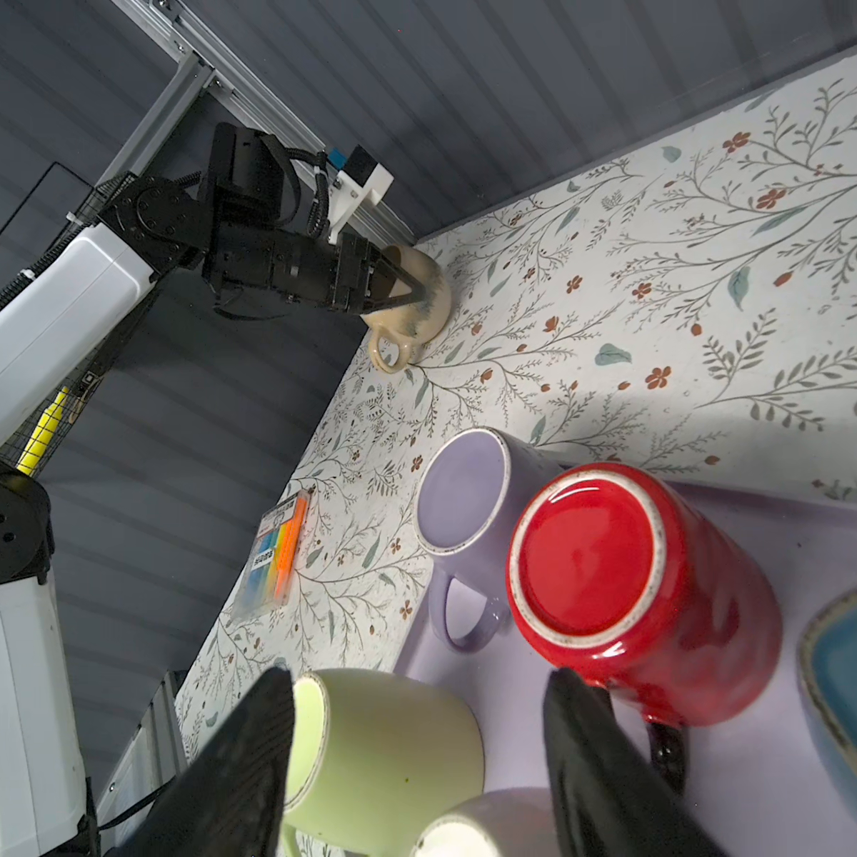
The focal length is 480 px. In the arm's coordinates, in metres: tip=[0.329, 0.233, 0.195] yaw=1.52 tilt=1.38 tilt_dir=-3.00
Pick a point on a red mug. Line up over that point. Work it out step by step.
Red mug: pixel (641, 599)
Going straight down, the gripper lands at: (746, 828)
Gap right in the picture ≈ 0.019 m (measured parallel to the ground, though from here the point appears left of the landing spot)
Gap up in the picture ≈ 0.047 m
Picture right, in the arm's axes = (cos(yaw), sin(yaw)) = (cos(1.52), sin(1.52)) = (0.051, 0.999)
Picture up, in the arm's axes = (-sin(yaw), cos(yaw)) = (-0.999, 0.051)
Move = gap right × picture right + gap up × picture up = 0.019 × (0.051, 0.999) + 0.047 × (-0.999, 0.051) = (-0.046, 0.021) m
Goal = tip + move = (0.329, 0.233) + (-0.046, 0.021) = (0.283, 0.254) m
Distance to move = √((-0.046)² + 0.021²) = 0.051 m
Lined up before moving (within 0.02 m)? 0.051 ≥ 0.02, so no
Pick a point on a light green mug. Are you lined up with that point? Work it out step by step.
Light green mug: pixel (384, 763)
Going straight down, the gripper lands at: (746, 828)
Gap right in the picture ≈ -0.134 m
Gap up in the picture ≈ 0.033 m
Picture right, in the arm's axes = (cos(yaw), sin(yaw)) = (cos(1.52), sin(1.52)) = (0.051, 0.999)
Picture up, in the arm's axes = (-sin(yaw), cos(yaw)) = (-0.999, 0.051)
Move = gap right × picture right + gap up × picture up = -0.134 × (0.051, 0.999) + 0.033 × (-0.999, 0.051) = (-0.040, -0.132) m
Goal = tip + move = (0.329, 0.233) + (-0.040, -0.132) = (0.289, 0.101) m
Distance to move = √((-0.040)² + (-0.132)²) = 0.138 m
Lined up (within 0.02 m)? 0.138 ≥ 0.02, so no
